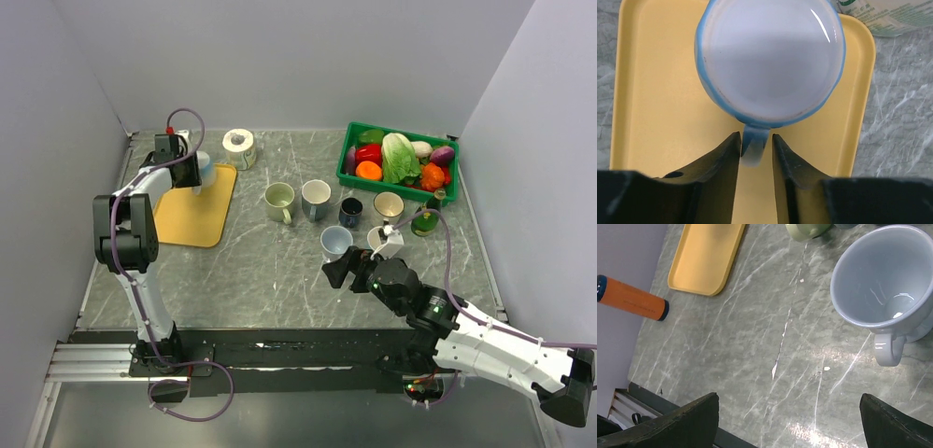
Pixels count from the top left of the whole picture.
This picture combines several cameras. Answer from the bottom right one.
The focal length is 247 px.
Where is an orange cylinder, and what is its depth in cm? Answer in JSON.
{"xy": [629, 298], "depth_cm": 51.8}
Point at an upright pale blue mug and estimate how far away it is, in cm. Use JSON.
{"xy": [887, 276], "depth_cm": 23.7}
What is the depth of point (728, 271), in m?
0.461
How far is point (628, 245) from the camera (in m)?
0.638
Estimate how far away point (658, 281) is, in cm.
64.4
